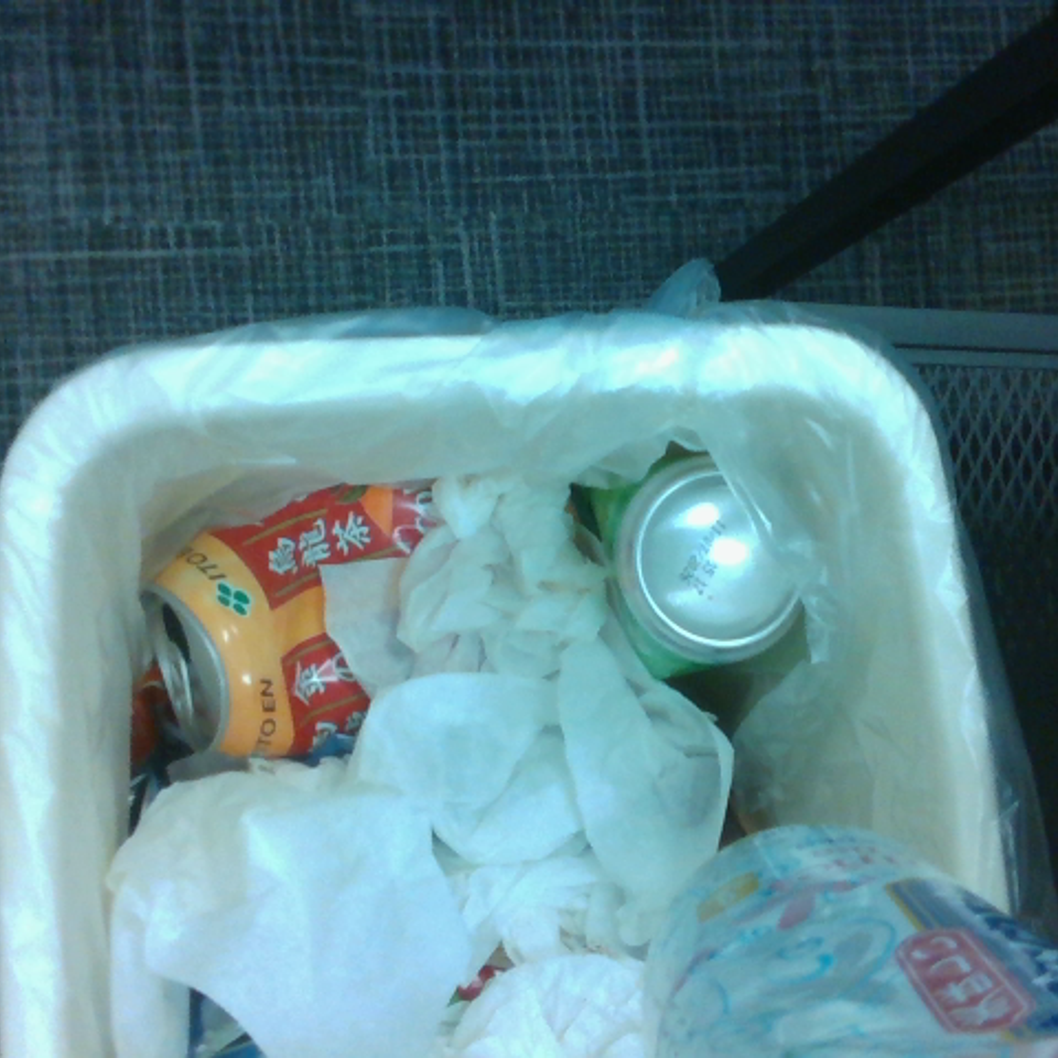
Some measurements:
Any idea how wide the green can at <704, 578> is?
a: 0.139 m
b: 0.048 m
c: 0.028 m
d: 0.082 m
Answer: b
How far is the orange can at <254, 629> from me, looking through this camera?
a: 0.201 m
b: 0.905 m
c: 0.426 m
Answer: c
